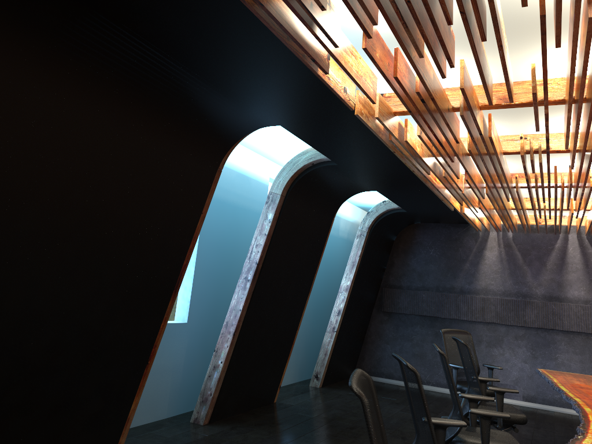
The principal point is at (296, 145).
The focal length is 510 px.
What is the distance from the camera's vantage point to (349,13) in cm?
374

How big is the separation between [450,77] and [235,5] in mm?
2563

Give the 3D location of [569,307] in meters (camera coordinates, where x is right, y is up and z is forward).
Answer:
(4.69, -2.77, 8.69)

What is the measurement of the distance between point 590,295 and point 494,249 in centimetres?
168

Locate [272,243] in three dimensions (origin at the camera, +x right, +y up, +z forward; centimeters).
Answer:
(-29, -117, 613)

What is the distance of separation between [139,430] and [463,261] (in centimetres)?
655

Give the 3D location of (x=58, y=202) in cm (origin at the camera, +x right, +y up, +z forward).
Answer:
(-164, -39, 351)

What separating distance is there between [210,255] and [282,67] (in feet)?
13.0

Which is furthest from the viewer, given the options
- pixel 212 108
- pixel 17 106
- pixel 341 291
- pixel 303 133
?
pixel 341 291

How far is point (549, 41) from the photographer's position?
3876 millimetres

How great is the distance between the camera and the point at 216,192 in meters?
6.95

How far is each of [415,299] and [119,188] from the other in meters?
7.43

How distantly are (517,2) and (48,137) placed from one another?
3258mm

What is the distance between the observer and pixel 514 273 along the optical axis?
9.23 m

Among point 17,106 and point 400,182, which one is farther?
point 400,182

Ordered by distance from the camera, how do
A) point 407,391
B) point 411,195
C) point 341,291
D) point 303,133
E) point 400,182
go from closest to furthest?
1. point 407,391
2. point 303,133
3. point 400,182
4. point 411,195
5. point 341,291

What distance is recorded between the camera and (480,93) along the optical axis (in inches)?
158

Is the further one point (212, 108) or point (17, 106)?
point (212, 108)

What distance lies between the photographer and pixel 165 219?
14.6 ft

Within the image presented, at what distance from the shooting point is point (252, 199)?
7784 mm

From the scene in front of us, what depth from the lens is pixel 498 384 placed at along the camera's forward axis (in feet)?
29.0

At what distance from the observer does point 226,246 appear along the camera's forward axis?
280 inches

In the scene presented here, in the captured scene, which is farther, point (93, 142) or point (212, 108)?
point (212, 108)
